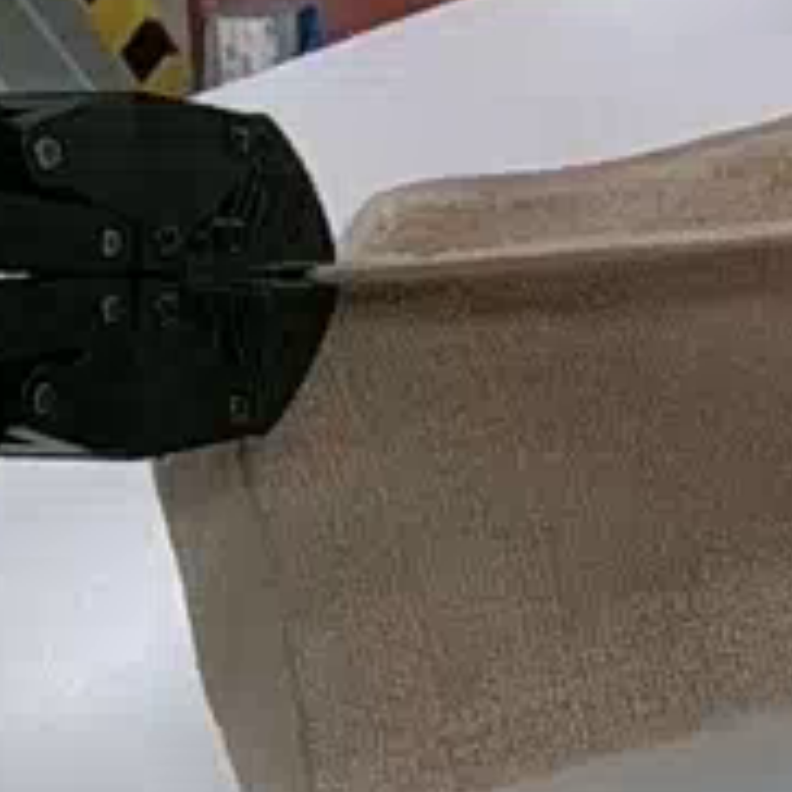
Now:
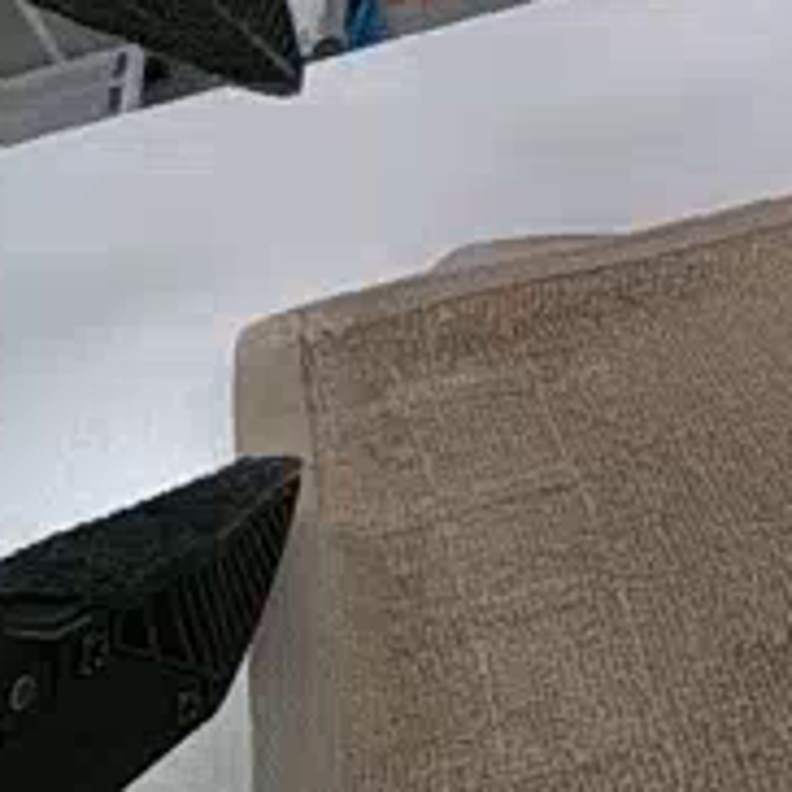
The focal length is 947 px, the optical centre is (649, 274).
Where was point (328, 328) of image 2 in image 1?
hidden
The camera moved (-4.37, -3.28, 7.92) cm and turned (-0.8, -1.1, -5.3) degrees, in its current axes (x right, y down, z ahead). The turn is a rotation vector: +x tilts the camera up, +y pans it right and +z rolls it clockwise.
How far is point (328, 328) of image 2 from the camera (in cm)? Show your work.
Match in image 1: hidden, so can't triangulate
Depth by eye ≈ 25.1 cm
